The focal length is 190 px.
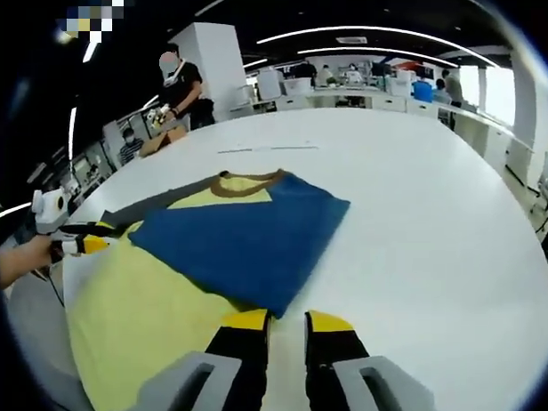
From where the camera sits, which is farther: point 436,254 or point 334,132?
point 334,132

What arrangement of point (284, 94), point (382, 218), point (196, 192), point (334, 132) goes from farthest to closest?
point (284, 94)
point (334, 132)
point (196, 192)
point (382, 218)

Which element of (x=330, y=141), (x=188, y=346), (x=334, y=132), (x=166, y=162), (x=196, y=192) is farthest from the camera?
(x=166, y=162)

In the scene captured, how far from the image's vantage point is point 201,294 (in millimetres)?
150

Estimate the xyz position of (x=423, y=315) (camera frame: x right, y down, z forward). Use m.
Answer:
(0.110, 0.079, 0.089)

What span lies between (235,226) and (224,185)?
121mm

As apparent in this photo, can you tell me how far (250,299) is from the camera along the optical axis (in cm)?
13.3

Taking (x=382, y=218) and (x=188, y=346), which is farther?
(x=382, y=218)

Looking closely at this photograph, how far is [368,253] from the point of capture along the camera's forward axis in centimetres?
14.9

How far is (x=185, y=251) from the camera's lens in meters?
0.20

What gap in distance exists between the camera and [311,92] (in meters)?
2.08

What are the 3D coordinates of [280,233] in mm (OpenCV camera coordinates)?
(7, 28, 184)

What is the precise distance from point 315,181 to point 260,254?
0.14 m

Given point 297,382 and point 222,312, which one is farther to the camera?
point 222,312

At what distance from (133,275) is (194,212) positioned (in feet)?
0.42

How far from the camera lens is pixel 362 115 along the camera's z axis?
0.57 metres

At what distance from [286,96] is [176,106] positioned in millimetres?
1377

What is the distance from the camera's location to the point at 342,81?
4.04 metres

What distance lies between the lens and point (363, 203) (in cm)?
20.4

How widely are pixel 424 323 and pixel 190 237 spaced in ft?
0.83

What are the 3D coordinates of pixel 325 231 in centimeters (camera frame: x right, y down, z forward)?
(4.8, 2.5, 17.3)

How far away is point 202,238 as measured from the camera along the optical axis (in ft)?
0.68

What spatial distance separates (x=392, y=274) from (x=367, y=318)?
45 mm
